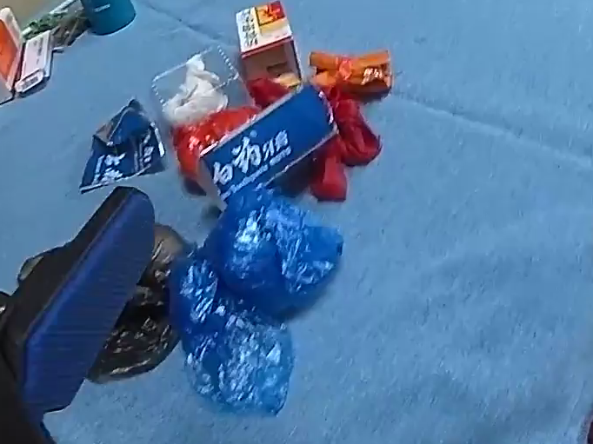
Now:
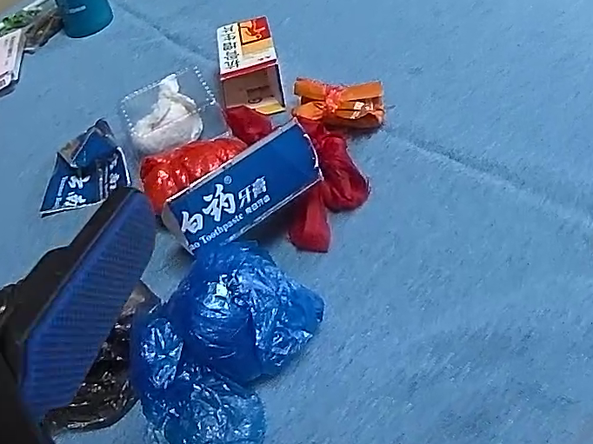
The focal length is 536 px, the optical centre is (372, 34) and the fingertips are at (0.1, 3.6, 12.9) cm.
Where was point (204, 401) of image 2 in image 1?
[238, 330]
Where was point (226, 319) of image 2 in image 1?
[255, 250]
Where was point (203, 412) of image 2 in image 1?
[237, 340]
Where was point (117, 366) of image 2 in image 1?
[158, 311]
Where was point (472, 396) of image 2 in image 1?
[481, 316]
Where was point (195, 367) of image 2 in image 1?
[229, 299]
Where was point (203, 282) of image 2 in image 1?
[234, 220]
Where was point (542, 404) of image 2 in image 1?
[545, 321]
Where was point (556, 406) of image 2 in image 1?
[559, 323]
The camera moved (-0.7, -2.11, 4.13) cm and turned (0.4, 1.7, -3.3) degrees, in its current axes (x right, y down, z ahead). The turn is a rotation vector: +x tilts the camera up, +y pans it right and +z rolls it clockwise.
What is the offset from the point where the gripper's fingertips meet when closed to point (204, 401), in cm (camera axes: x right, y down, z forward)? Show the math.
Same point in image 1: (238, 330)
Lens distortion: too large to triangulate
Depth by eye ≈ 20.2 cm
Right of the camera ≈ -8.0 cm
Down from the camera ≈ 17.5 cm
Offset = (right, down, depth) - fingertips = (-8.0, 17.5, 20.2) - (0.1, 3.6, 12.9) = (-8.1, 13.9, 7.3) cm
Between the fingers? no
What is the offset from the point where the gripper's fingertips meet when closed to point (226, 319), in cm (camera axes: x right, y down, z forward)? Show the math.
Same point in image 1: (255, 250)
Lens distortion: too large to triangulate
Depth by eye ≈ 21.8 cm
Right of the camera ≈ -6.8 cm
Down from the camera ≈ 13.3 cm
Offset = (right, down, depth) - fingertips = (-6.8, 13.3, 21.8) - (0.1, 3.6, 12.9) = (-6.9, 9.7, 8.9) cm
Between the fingers? no
